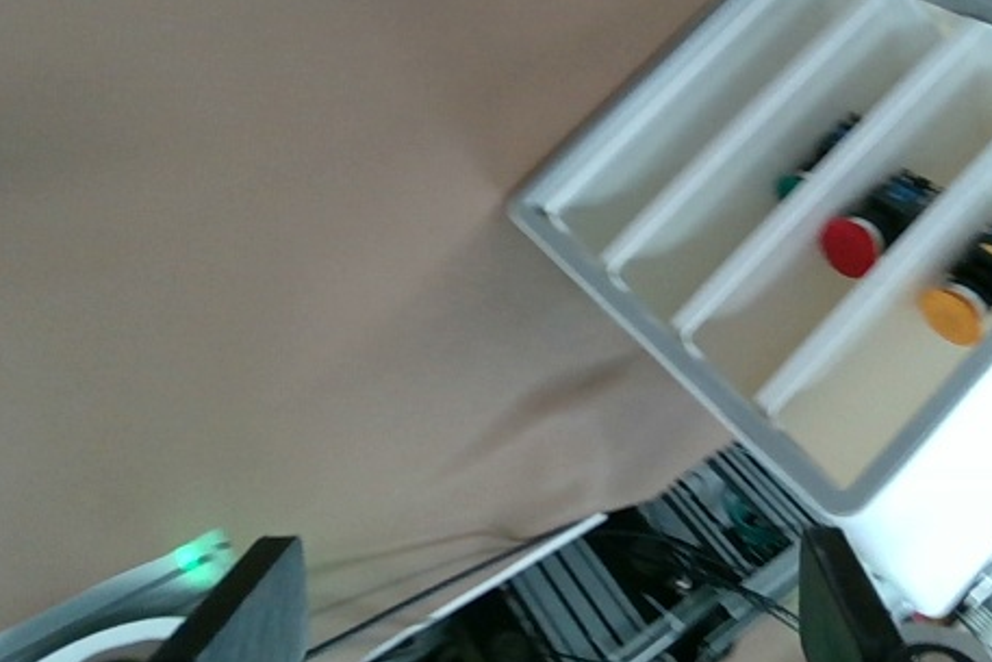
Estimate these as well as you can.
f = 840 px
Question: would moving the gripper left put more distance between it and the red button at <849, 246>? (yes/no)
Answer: yes

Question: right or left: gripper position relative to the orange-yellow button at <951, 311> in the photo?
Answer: left

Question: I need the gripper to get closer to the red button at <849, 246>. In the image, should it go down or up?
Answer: up

